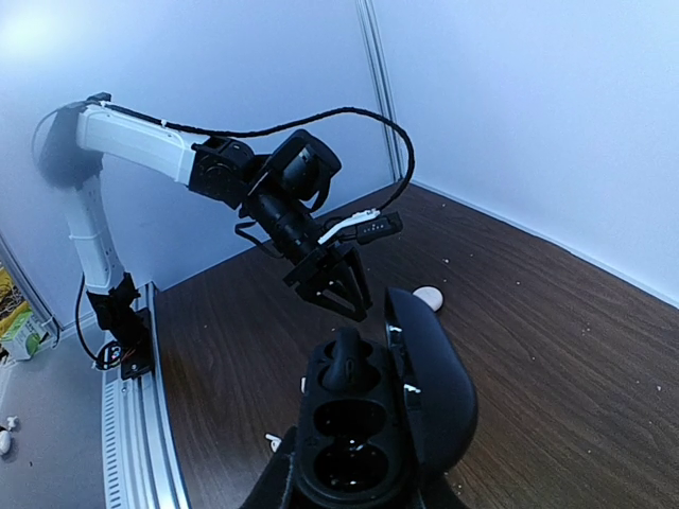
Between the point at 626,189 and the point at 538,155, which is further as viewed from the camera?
the point at 538,155

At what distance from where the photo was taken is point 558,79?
46.2 centimetres

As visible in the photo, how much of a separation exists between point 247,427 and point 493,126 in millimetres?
668

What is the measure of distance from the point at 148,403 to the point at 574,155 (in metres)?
0.798

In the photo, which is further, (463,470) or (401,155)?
(401,155)

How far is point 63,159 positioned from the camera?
35.9 cm

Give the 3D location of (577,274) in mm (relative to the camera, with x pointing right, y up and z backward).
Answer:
(387, -36, -512)

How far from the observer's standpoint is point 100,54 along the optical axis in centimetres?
53.8

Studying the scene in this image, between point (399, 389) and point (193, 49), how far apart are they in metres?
0.797

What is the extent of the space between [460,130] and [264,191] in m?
0.499

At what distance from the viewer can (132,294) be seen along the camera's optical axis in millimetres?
567

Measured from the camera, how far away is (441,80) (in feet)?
2.279

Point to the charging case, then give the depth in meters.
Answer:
[350, 435], 0.072 meters

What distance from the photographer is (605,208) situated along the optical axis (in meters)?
0.483

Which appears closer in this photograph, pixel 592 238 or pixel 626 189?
pixel 626 189

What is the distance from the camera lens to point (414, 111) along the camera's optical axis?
829 millimetres

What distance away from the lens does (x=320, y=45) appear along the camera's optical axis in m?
0.766

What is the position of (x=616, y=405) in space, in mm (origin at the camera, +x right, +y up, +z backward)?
(323, -182, -315)
